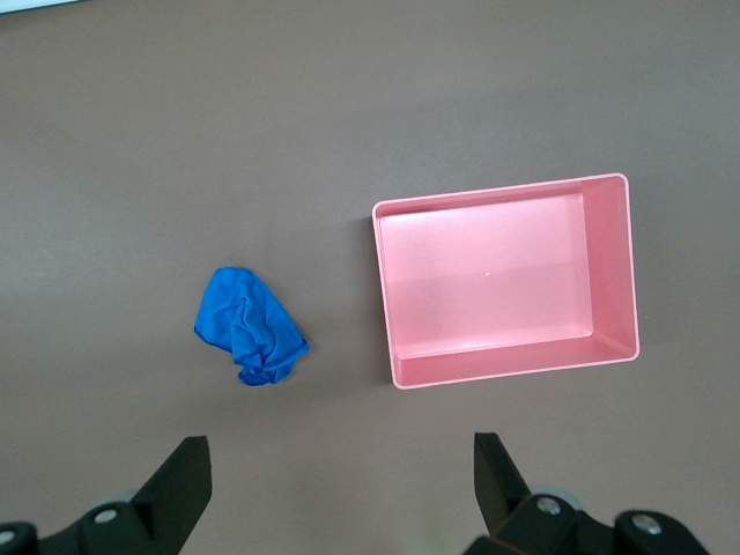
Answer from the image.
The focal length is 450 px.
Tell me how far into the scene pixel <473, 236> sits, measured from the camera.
26 inches.
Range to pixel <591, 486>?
27 inches.
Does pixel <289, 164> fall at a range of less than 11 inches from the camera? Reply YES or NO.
NO.
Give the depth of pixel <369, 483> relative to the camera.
27 inches.
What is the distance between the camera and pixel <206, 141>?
25 inches.
